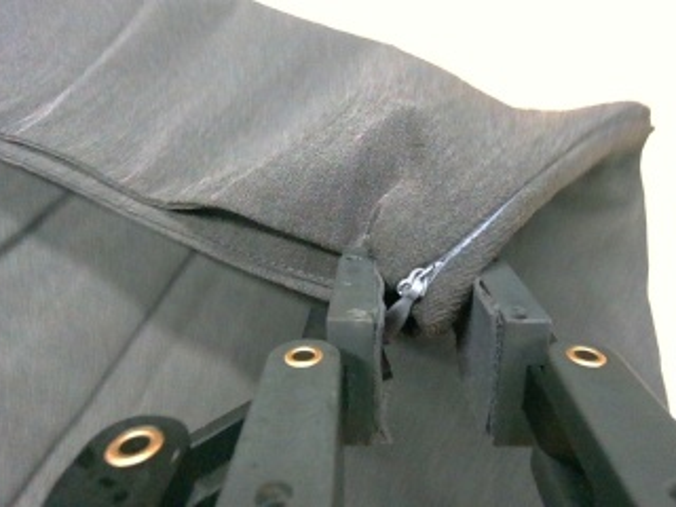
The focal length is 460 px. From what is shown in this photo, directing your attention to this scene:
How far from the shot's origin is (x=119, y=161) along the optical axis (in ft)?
0.63

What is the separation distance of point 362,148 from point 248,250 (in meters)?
0.06

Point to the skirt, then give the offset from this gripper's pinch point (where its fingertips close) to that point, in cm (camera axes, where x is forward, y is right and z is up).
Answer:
(195, 117), offset (8.6, -7.8, 6.3)

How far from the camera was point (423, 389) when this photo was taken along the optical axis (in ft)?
0.50

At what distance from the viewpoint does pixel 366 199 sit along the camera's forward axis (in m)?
0.16

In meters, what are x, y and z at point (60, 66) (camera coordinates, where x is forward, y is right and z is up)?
(0.218, -0.124, 0.084)

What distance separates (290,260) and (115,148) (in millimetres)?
89

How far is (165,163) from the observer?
0.19 meters

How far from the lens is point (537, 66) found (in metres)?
0.24

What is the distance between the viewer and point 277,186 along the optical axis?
0.557 feet

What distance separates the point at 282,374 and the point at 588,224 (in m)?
0.15

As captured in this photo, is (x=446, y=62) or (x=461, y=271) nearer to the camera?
(x=461, y=271)

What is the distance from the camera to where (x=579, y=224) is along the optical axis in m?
0.17

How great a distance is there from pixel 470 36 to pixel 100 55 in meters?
0.19

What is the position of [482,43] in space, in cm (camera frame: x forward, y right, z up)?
(25.3, 8.2, 11.9)

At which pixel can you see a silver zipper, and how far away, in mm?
(415, 284), 109 mm

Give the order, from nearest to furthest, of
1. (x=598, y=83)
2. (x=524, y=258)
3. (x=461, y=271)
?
(x=461, y=271) → (x=524, y=258) → (x=598, y=83)

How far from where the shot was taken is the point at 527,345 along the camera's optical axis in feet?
0.24

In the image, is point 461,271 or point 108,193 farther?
point 108,193
